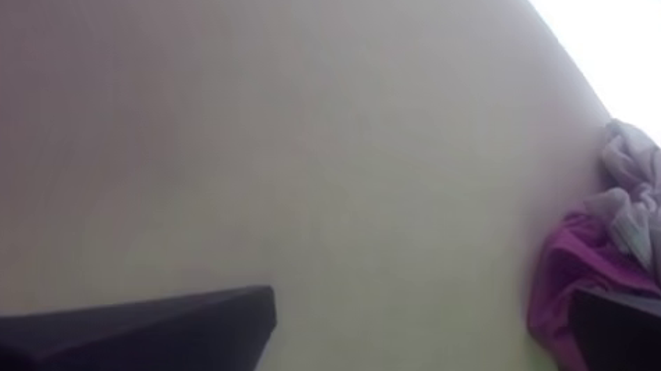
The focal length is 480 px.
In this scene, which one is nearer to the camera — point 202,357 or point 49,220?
point 202,357

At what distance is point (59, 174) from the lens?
0.12 metres

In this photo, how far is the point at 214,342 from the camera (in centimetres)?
8.5

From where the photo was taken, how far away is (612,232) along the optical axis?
0.23m

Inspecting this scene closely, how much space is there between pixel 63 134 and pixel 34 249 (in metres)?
0.04

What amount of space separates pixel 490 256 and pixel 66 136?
0.17 m

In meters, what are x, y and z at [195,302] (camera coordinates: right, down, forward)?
(-0.025, 0.021, 0.083)

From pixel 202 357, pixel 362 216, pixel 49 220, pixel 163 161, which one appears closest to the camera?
pixel 202 357

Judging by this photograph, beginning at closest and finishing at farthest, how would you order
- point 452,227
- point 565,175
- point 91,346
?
point 91,346 < point 452,227 < point 565,175

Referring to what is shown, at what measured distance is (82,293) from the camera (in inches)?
4.54

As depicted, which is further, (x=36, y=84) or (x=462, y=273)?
(x=462, y=273)

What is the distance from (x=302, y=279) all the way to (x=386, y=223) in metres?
0.04

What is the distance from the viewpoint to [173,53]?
6.09 inches

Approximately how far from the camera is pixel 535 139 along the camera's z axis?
0.27m

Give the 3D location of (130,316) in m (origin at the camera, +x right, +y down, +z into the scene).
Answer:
(-0.032, 0.020, 0.069)

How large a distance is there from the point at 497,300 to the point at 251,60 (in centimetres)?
14.3

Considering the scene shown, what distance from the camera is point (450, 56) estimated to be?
0.813 feet

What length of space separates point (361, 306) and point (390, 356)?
0.81 inches

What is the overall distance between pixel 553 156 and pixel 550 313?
0.368 feet

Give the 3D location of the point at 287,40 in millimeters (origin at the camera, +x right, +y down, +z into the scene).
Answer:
(-19, -57, 186)

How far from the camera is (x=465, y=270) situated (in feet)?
0.63

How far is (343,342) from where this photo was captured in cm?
15.1

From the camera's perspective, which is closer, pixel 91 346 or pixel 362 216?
pixel 91 346
